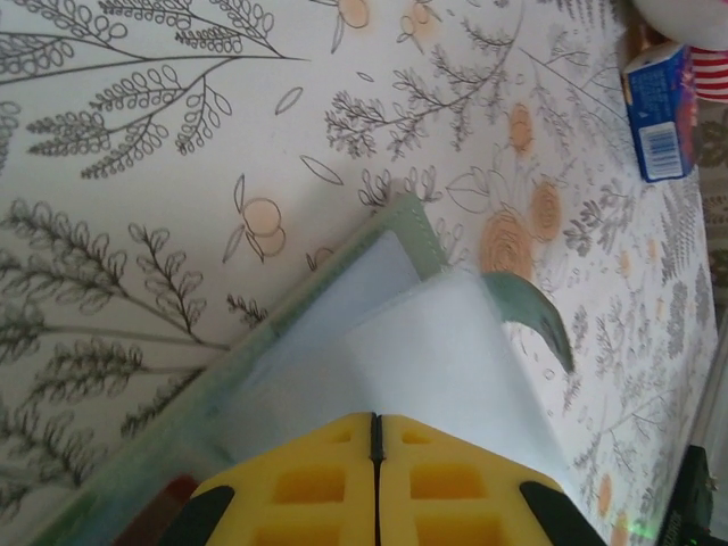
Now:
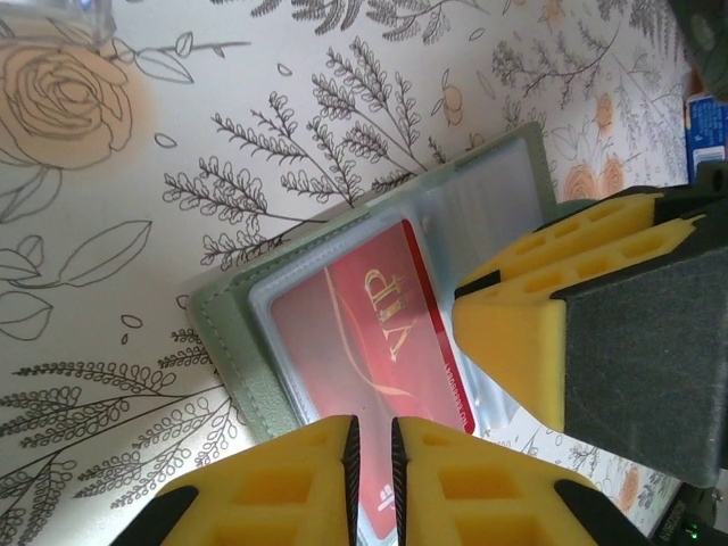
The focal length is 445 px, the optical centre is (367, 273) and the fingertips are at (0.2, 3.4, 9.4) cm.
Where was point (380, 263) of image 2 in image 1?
out of view
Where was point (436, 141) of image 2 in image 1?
[242, 297]
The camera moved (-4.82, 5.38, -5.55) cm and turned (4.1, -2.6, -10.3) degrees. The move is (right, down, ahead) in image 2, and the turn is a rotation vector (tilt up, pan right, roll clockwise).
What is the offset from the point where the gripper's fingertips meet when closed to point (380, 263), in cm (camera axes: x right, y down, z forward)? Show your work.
Same point in image 1: out of view, so can't triangulate
Estimated depth ≈ 13.3 cm
Right of the camera = (x - centre x) × depth / focal length = (380 - 367) × 13.3 / 445 = 0.4 cm
Down from the camera = (y - centre y) × depth / focal length = (263 - 273) × 13.3 / 445 = -0.3 cm
From the fingertips = (right, down, depth) - fingertips = (0.4, -0.3, 13.3) - (0.2, 3.4, 9.4) = (0.2, -3.7, 3.9) cm
If I closed now, would that point be between the fingertips? no
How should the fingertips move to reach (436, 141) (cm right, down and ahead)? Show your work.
Same point in image 1: (242, 297)
Lens distortion: small
Without the rotation = (242, 297) rotated by (-4.1, 2.6, 10.3) degrees = (258, 308)
Disparity in x = 258 - 436 = -178 px
Pixels from centre = 258 - 367 = -109 px
Depth = (focal length × move right - pixels from centre × move ahead) / disparity = (445 × (-4.82) - (-109) × (-5.55)) / (-178) = (-2144.9 - 604.95) / (-178) = -2749.85 / (-178) = 15.4 cm
Right of the camera = (x - centre x) × depth / focal length = (436 - 367) × 15.4 / 445 = 2.4 cm
Down from the camera = (y - centre y) × depth / focal length = (141 - 273) × 15.4 / 445 = -4.6 cm
From the fingertips = (right, down, depth) - fingertips = (2.4, -4.6, 15.4) - (0.2, 3.4, 9.4) = (2.2, -8.0, 6.0) cm
If I closed now, would that point be between the fingertips? no
